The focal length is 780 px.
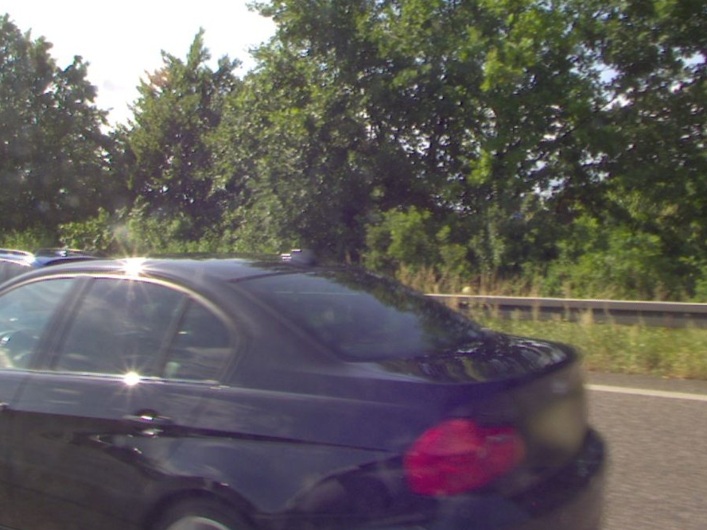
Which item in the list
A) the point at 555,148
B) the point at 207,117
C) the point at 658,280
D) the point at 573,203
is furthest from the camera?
the point at 207,117

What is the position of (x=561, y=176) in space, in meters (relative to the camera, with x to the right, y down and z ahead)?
(4.74, -1.98, 18.22)

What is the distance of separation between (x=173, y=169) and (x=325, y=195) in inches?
243

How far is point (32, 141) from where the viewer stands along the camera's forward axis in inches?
899

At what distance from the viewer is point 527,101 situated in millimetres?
15091

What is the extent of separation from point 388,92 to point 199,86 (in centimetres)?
860

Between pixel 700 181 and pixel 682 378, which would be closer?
pixel 682 378

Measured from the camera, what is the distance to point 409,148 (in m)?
18.6

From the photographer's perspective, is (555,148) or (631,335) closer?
(631,335)

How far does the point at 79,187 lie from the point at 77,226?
3.28 metres

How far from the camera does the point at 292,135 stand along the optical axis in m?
16.8

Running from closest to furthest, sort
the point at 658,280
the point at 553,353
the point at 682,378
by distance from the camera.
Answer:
the point at 682,378 → the point at 553,353 → the point at 658,280

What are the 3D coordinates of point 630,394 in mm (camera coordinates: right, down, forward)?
(4714, 2135, 13808)

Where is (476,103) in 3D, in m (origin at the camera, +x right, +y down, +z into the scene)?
(2.37, -3.02, 15.29)

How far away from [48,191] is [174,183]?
14.5ft

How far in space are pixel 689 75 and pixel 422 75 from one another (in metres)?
4.98

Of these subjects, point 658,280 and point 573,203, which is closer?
point 658,280

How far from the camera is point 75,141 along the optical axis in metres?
25.6

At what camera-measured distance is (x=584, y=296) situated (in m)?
12.4

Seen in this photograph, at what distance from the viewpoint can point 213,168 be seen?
21.9m

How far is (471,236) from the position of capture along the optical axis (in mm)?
15068

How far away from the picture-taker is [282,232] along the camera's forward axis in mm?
16221

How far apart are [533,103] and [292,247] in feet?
18.0
